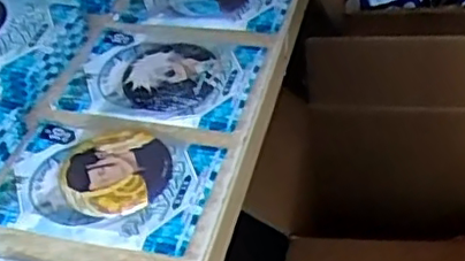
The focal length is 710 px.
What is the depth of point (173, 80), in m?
0.397
